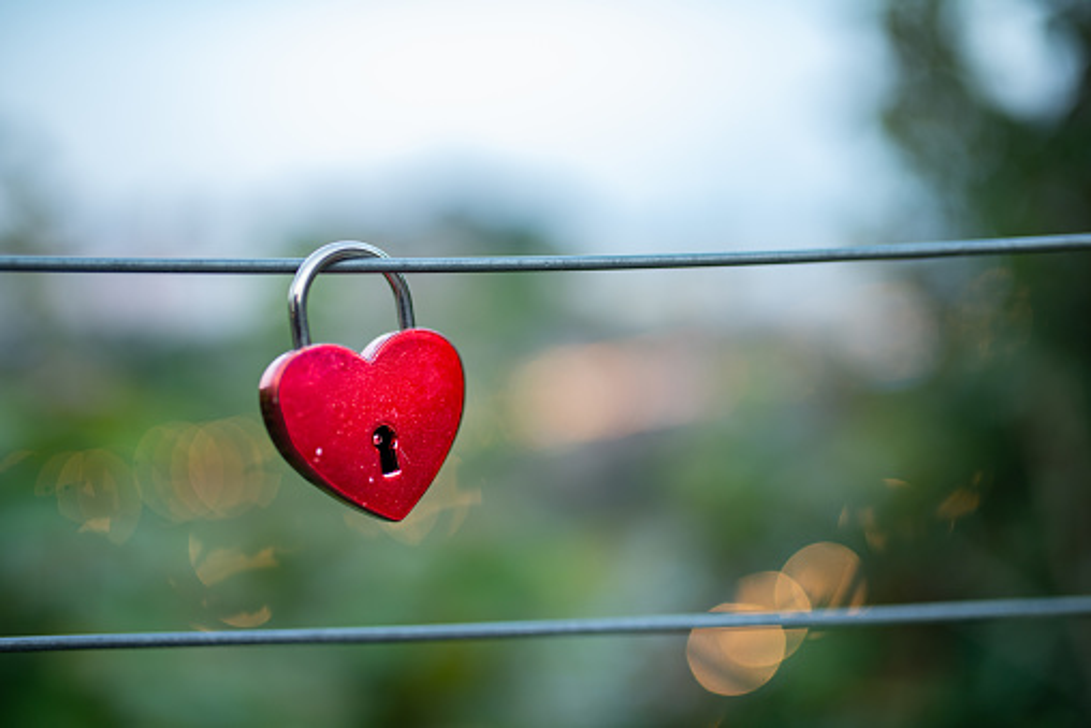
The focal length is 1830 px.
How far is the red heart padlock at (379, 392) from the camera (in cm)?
35.1
